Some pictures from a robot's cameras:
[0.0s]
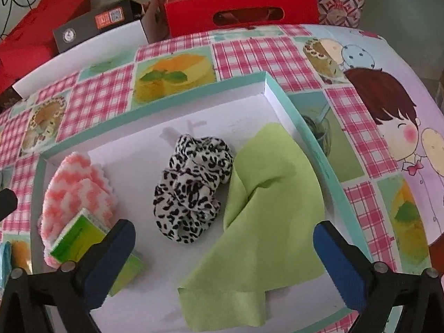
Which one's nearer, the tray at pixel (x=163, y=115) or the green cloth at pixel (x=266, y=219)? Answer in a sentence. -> The nearer to the camera, of the tray at pixel (x=163, y=115) and the green cloth at pixel (x=266, y=219), is the green cloth.
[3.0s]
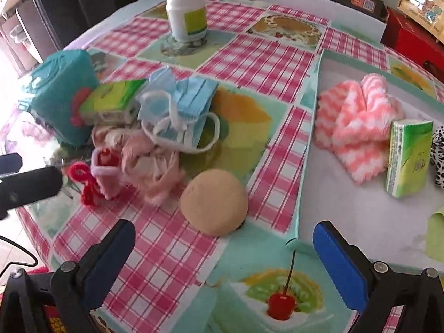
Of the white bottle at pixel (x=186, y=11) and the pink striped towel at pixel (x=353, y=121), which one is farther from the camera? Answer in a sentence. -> For the pink striped towel at pixel (x=353, y=121) versus the white bottle at pixel (x=186, y=11), the deeper object is the white bottle.
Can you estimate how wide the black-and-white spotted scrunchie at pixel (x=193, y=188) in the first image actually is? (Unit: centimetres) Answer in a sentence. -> Width-wise, the black-and-white spotted scrunchie at pixel (x=193, y=188) in the first image comes in at 4.2 cm.
